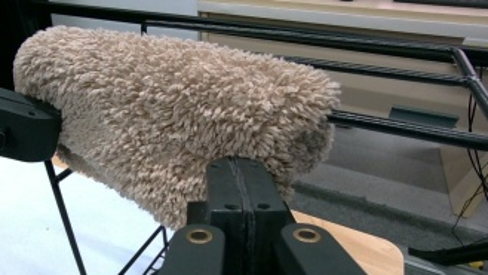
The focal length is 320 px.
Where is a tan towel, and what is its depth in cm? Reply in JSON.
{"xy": [171, 103], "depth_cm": 12.6}
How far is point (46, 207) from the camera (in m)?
0.453
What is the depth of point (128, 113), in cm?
13.1
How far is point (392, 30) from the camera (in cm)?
106.1
